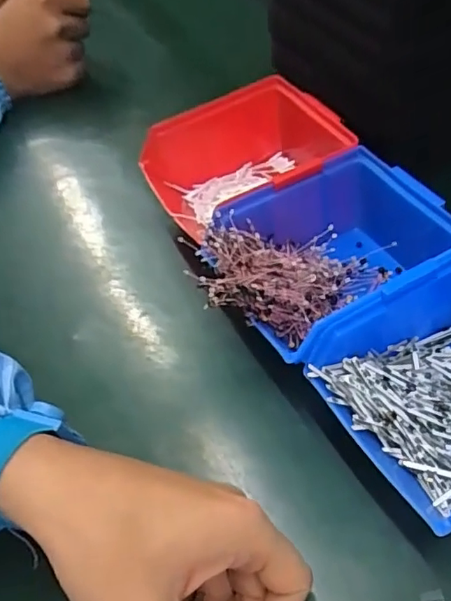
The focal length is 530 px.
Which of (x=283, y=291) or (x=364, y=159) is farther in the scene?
(x=364, y=159)

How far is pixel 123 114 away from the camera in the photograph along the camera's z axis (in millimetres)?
612

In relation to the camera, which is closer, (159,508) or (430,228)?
(159,508)

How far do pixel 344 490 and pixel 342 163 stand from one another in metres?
0.224

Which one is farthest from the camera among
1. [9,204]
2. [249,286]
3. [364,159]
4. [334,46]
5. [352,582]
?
[9,204]

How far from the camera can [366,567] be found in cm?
25.4

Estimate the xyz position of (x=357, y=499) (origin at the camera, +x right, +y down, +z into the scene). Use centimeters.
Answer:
(7.6, 11.4, 27.5)

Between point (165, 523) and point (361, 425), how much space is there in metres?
0.124

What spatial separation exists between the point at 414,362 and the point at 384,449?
62 millimetres

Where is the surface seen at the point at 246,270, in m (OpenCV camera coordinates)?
(0.016, -0.014, 0.340)

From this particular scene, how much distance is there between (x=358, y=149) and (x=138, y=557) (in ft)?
0.989

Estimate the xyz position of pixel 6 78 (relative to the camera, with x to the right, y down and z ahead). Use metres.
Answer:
(-0.207, -0.205, 0.610)

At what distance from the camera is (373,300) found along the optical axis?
28.8 cm

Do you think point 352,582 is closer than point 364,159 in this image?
Yes

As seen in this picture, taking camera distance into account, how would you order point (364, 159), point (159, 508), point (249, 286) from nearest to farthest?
point (159, 508) → point (249, 286) → point (364, 159)

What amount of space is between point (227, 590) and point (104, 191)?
377 millimetres

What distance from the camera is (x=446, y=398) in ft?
0.940

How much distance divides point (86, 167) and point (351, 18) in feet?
0.863

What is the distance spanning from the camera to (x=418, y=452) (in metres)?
0.268

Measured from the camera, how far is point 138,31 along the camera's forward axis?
2.343 feet

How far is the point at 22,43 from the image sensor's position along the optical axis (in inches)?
23.60

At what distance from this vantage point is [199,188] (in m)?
0.467

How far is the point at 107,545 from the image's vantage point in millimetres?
190
